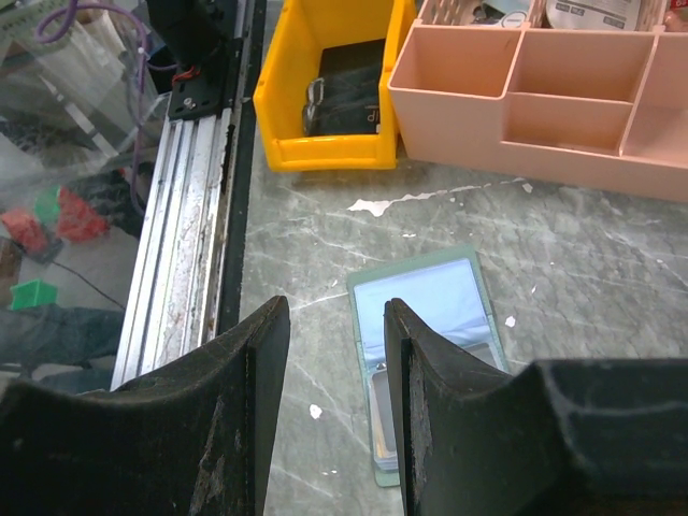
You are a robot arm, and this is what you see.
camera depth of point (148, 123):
52.6cm
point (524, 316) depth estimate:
30.4cm
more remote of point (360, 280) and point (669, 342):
point (360, 280)
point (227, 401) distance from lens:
8.9cm
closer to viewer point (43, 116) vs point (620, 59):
point (620, 59)
